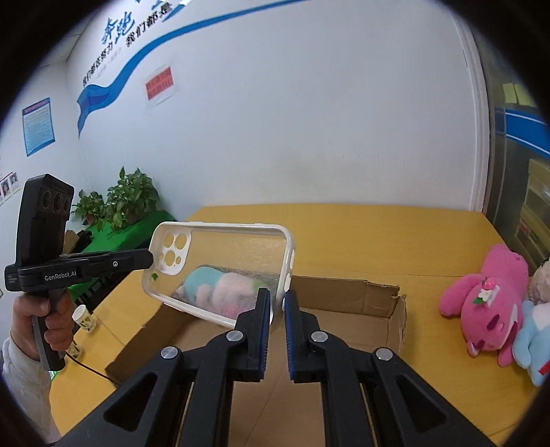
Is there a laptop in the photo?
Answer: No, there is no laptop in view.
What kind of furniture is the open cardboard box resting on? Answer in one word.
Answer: Table
Need to know how much deeper the spot at pixel (227, 140) is than the spot at pixel (434, 344). (in millimetres) Format: JSON
Answer: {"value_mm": 573}
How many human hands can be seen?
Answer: Just one
In terms of distance to the camera, which is greater: the cardboard box seen at (344, 303) or the spot at pixel (151, 306)? Format: JSON
Answer: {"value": "spot at pixel (151, 306)"}
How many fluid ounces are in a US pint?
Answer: 16 fluid ounces
I'd like the distance from the camera to the spot at pixel (449, 285). (in millimetres) Format: JSON
Answer: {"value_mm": 363}
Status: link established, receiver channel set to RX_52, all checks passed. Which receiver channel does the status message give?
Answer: The receiver channel is RX_52.
